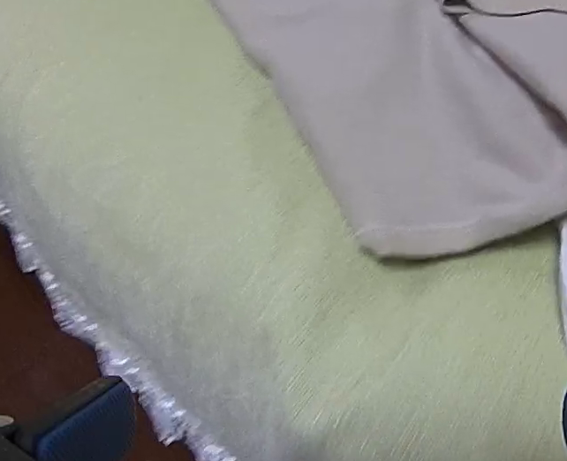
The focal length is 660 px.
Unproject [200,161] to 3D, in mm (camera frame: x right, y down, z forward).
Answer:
(-44, -36, 345)

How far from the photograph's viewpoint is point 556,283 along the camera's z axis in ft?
0.883

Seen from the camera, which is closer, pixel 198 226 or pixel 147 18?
pixel 198 226

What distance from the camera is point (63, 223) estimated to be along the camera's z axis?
391 mm

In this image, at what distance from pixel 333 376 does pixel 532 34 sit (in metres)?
0.201

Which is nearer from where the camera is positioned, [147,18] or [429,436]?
[429,436]

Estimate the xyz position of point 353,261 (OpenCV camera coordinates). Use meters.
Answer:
(0.031, 0.014, 0.295)

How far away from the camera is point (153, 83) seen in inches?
15.42

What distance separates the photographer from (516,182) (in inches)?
11.36

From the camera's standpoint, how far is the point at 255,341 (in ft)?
0.976

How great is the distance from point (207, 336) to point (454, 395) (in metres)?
0.128

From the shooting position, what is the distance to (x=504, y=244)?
28.7 cm

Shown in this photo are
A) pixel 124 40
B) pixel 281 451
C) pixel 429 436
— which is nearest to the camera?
pixel 429 436

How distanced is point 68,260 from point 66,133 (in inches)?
3.48

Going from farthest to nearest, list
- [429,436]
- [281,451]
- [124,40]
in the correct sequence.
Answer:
[124,40], [281,451], [429,436]

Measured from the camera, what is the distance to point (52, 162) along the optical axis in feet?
1.252

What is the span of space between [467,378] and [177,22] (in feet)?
0.998

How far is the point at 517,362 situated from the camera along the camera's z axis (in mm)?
249

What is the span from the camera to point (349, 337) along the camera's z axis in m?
0.275

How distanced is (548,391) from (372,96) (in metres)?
0.178

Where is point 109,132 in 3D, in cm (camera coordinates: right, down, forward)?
(-10.2, -5.6, 37.1)

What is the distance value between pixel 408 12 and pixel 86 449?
1.055ft
